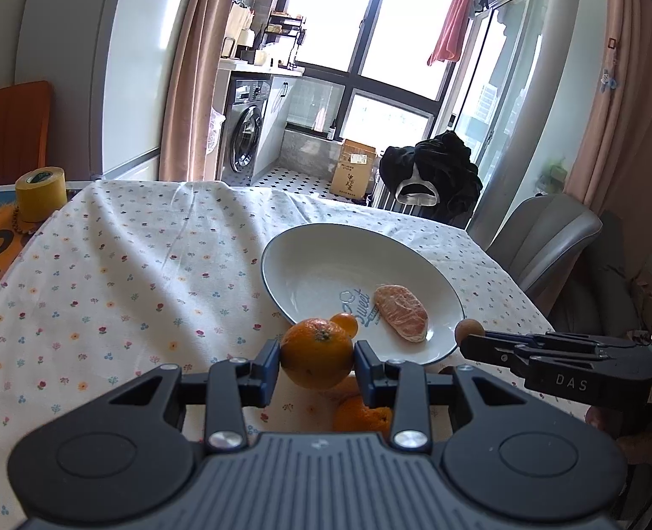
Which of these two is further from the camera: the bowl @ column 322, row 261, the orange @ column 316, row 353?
The bowl
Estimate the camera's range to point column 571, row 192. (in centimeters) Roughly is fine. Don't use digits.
Ninety-nine centimetres
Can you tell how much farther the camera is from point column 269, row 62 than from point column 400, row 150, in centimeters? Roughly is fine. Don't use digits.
Forty-eight centimetres
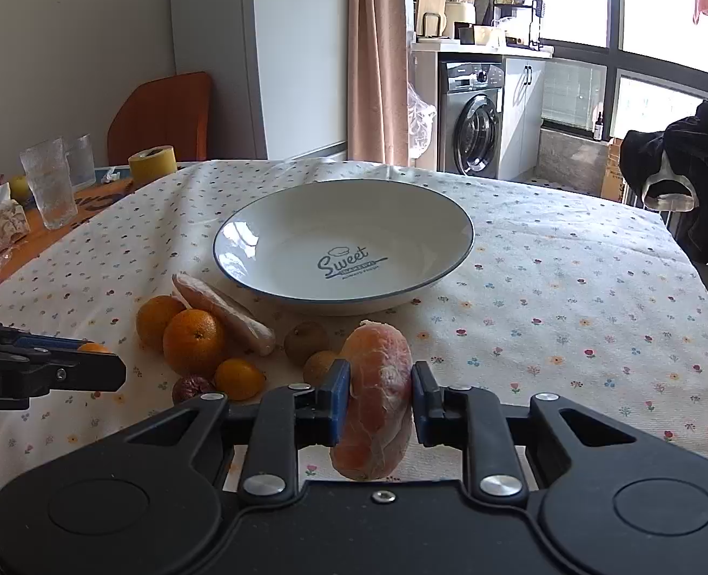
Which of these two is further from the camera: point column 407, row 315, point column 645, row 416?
Point column 407, row 315
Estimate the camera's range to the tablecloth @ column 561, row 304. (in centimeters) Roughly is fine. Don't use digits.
Twenty-eight centimetres
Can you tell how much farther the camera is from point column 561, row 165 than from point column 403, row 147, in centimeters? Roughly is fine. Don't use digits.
One hundred ten centimetres
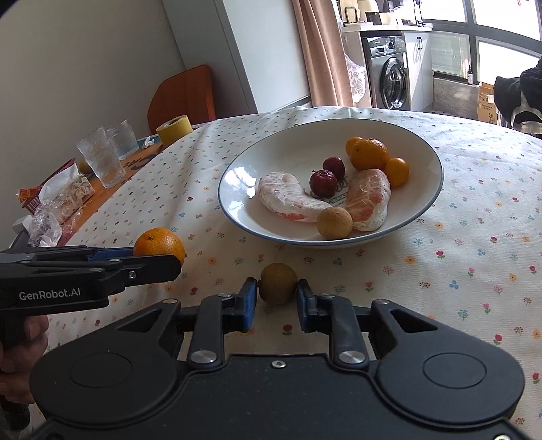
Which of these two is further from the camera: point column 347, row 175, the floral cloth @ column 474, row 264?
Point column 347, row 175
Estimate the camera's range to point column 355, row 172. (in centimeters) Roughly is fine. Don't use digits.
Twenty-five centimetres
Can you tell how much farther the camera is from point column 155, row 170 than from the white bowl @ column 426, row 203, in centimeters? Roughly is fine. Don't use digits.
Twenty-seven centimetres
